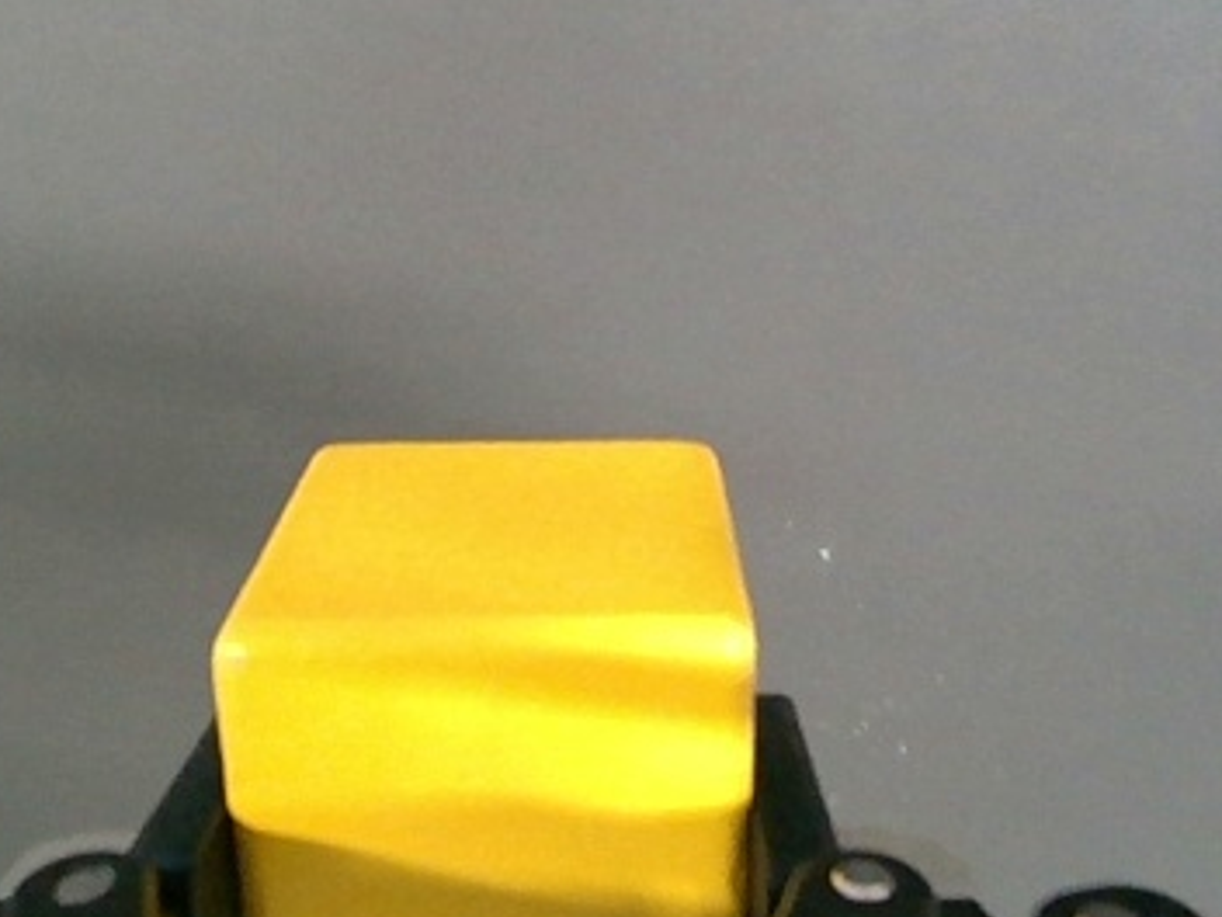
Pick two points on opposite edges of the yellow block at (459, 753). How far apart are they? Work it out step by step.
Actual size ≈ 5.1 cm
Edge pixels: (223, 753), (751, 753)
Apparent size = 751 − 223 = 528 px
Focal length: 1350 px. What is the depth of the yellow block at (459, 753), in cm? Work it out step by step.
Distance = focal length × actual size ÷ apparent size = 1350 × 5.1 ÷ 528 = 13.0 cm
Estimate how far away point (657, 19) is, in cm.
46.4
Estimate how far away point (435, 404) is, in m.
0.498
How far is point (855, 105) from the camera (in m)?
0.467
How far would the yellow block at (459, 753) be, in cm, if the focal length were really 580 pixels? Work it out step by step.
Distance = focal length × actual size ÷ apparent size = 580 × 5.1 ÷ 528 = 5.6 cm
